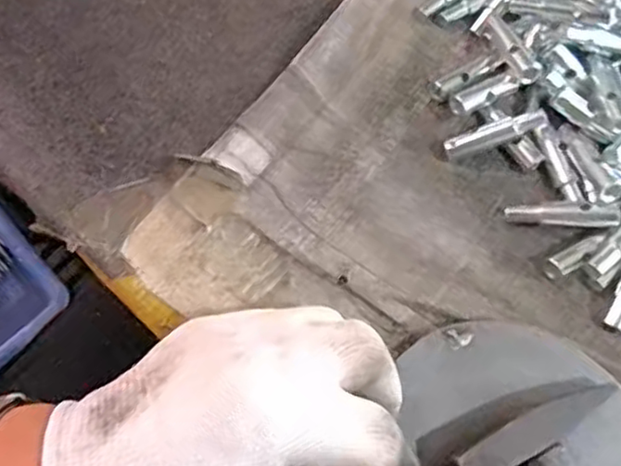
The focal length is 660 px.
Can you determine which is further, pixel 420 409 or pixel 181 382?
pixel 420 409

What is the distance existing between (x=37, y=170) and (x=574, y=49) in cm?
28.6

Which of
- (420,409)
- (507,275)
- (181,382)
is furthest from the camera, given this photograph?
(507,275)

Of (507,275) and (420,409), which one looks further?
(507,275)

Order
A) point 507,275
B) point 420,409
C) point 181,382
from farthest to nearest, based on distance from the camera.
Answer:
point 507,275 > point 420,409 > point 181,382

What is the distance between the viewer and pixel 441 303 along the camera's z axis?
314 millimetres

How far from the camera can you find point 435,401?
29.1 cm

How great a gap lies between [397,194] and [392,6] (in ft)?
0.392

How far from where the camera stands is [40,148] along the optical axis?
33.1cm

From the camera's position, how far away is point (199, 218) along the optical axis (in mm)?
319

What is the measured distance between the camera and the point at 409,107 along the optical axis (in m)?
0.354

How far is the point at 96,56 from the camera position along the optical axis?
35.3cm

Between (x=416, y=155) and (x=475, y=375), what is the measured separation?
0.375ft

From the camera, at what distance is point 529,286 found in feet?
1.049

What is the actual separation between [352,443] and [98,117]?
0.215 meters

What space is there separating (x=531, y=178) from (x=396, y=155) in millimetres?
71

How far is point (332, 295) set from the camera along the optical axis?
12.31 inches

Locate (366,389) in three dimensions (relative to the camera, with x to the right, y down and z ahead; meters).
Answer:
(0.020, 0.058, 0.251)

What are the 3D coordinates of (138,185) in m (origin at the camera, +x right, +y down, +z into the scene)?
(-0.087, -0.024, 0.326)

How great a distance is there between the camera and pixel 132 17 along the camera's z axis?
36.6cm

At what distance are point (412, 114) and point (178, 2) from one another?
152 millimetres

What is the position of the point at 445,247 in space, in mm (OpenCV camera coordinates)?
(64, 6, 322)
